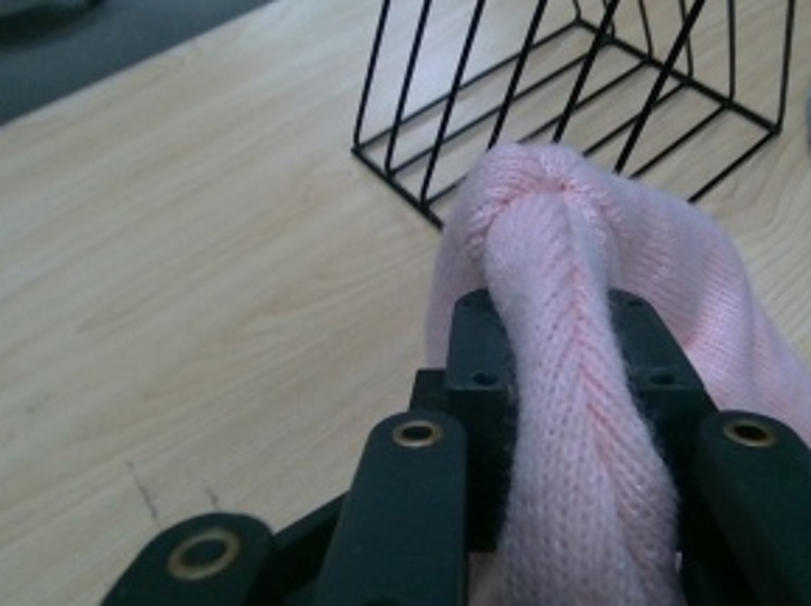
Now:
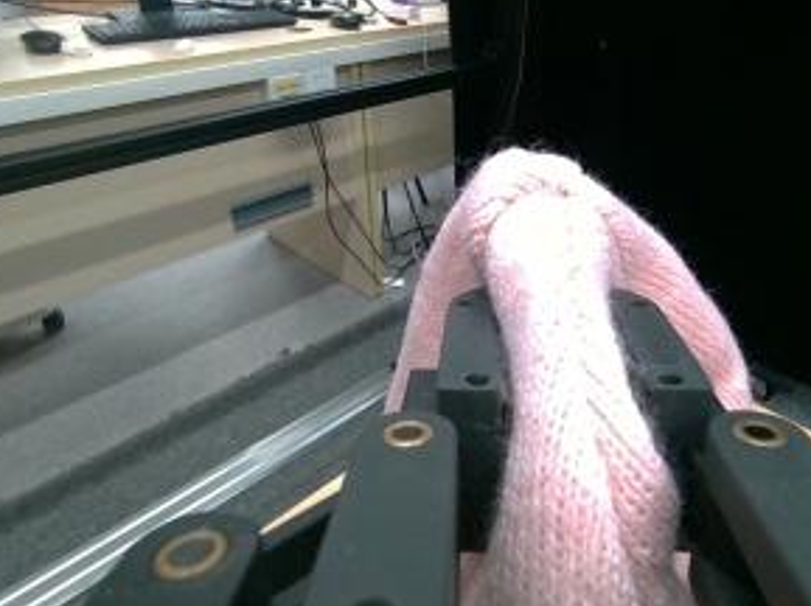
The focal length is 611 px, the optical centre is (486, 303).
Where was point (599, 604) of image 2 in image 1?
moved
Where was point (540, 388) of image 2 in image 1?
moved
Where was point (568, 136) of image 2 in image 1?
out of view
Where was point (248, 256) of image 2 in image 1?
out of view
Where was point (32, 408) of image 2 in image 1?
[92, 70]
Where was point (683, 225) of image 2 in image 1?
out of view
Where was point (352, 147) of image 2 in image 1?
out of view
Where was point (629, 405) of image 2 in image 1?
moved
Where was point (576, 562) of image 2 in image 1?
moved
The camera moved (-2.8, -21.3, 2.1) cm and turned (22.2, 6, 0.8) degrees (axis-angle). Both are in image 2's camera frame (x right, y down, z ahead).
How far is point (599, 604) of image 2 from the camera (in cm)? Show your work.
In image 1: it moved, so can't triangulate
Estimated depth: about 7.0 cm
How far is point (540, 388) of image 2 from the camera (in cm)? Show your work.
In image 1: it moved, so can't triangulate
Estimated depth: about 8.2 cm
